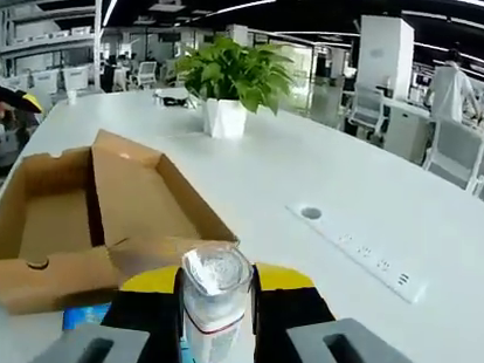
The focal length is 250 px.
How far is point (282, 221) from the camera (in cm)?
40.4
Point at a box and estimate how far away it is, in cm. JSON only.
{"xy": [88, 218], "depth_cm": 37.1}
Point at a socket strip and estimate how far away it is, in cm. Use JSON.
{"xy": [384, 267], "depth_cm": 28.5}
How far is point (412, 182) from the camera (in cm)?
54.8
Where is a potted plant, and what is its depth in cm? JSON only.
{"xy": [235, 77], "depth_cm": 69.2}
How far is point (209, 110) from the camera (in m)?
0.76
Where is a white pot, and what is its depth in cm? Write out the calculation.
Position in the image: (225, 116)
Opposite edges: (204, 118), (246, 118)
Size in pixels = 246 − 204 = 42 px
Actual size ≈ 13.4 cm
Distance from the camera = focal length × actual size / size in pixels = 250 × 13.4 / 42 = 79.8 cm
